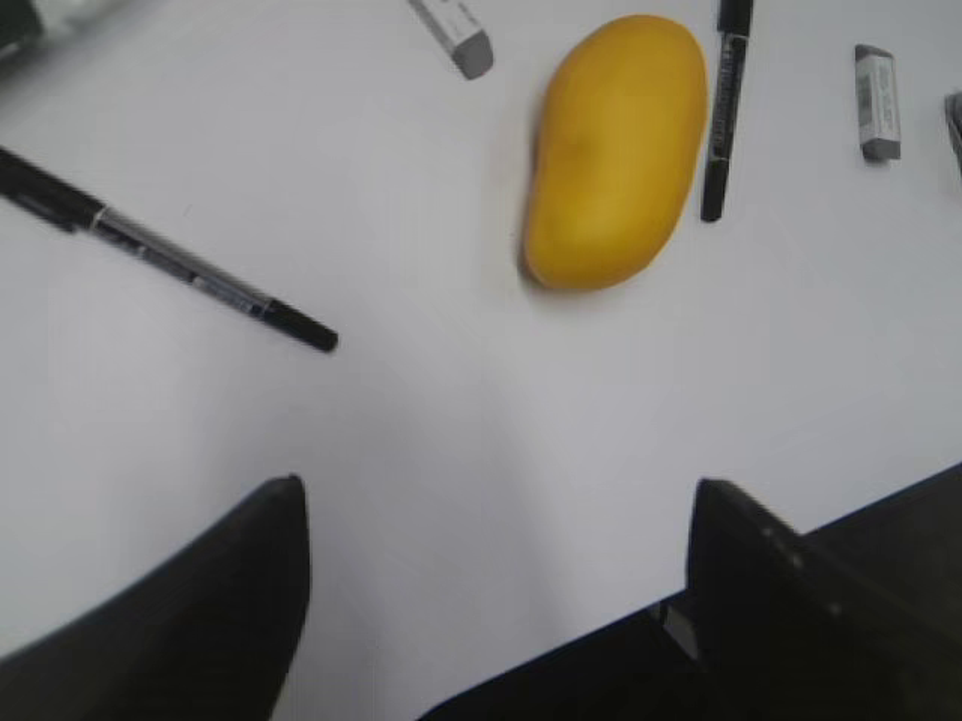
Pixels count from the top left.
Straight-line range from the fingertips to the mango: 0.19 meters.
